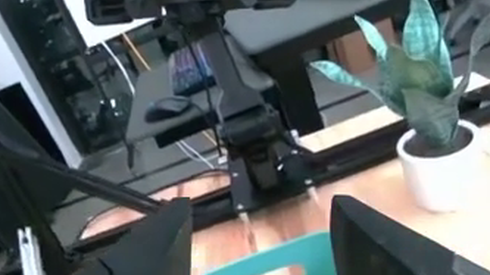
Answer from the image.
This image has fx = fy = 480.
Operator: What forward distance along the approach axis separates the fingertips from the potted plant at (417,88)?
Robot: 38.9cm
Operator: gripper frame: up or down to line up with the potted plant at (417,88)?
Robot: Down
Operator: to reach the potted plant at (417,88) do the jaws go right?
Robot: Yes
